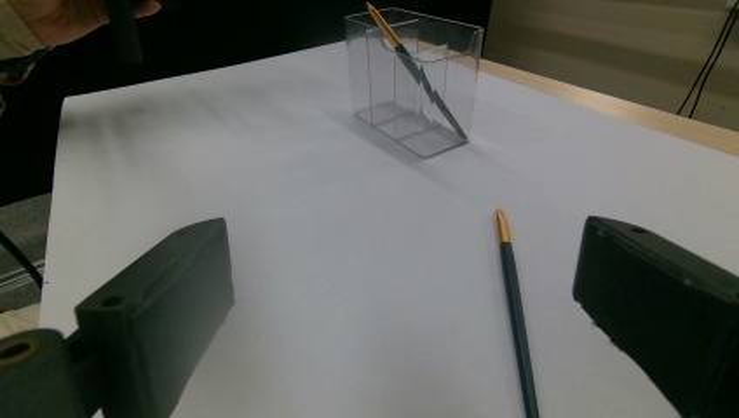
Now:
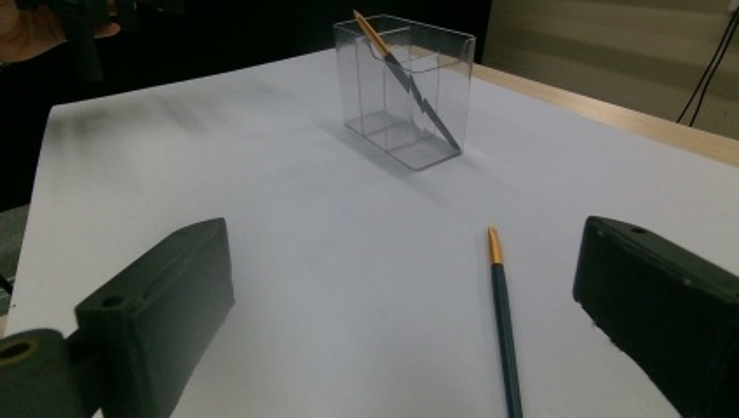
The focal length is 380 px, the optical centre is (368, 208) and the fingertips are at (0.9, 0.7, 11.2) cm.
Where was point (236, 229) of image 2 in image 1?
[240, 224]
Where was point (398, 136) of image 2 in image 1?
[407, 126]
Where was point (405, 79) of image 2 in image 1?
[415, 69]
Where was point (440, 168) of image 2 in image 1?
[448, 155]
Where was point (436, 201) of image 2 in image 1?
[444, 188]
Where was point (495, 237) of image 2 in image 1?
[504, 219]
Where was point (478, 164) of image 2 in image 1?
[485, 152]
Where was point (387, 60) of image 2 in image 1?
[399, 50]
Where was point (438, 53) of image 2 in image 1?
[446, 44]
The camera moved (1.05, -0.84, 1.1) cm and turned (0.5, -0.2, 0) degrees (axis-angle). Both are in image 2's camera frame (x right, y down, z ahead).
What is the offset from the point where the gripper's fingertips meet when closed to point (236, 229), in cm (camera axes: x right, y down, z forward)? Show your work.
Same point in image 1: (240, 224)
Lens distortion: small
Without the rotation = (240, 224) rotated by (-0.5, 0.2, 0) degrees = (241, 227)
Shift in x = 241 - 236 = 5 px, too small to triangulate
Depth by eye: about 27.7 cm
Right of the camera = (x - centre x) * depth / focal length = (236 - 368) * 27.7 / 380 = -9.6 cm
Down from the camera = (y - centre y) * depth / focal length = (229 - 208) * 27.7 / 380 = 1.5 cm
From the fingertips = (right, down, depth) - fingertips = (-9.6, 1.5, 27.7) - (0.9, 0.7, 11.2) = (-10.5, 0.8, 16.5) cm
Between the fingers? no
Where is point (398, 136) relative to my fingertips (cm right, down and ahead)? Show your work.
Same point in image 1: (407, 126)
Lens distortion: small, but the parallax is too slight for a reliable depth
Depth by eye: about 32.2 cm
Right of the camera = (x - centre x) * depth / focal length = (398 - 368) * 32.2 / 380 = 2.5 cm
Down from the camera = (y - centre y) * depth / focal length = (136 - 208) * 32.2 / 380 = -6.1 cm
From the fingertips = (right, down, depth) - fingertips = (2.5, -6.1, 32.2) - (0.9, 0.7, 11.2) = (1.6, -6.8, 21.0) cm
Between the fingers? no
